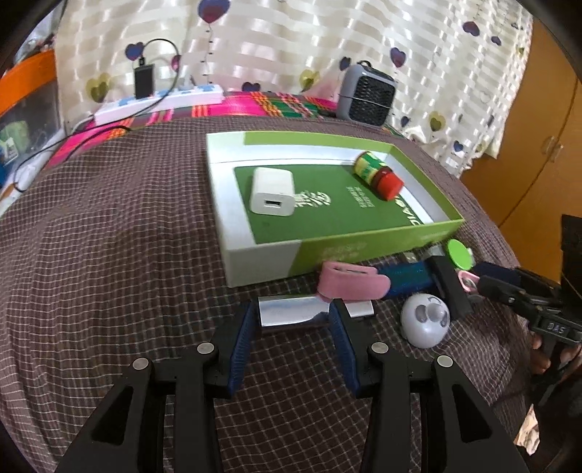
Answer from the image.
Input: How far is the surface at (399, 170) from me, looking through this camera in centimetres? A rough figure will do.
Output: Approx. 26 centimeters
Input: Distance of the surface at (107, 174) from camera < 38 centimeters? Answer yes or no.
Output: Yes
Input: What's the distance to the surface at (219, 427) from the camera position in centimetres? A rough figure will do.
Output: Approx. 8 centimeters
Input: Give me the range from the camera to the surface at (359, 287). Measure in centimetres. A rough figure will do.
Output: Approx. 13 centimeters
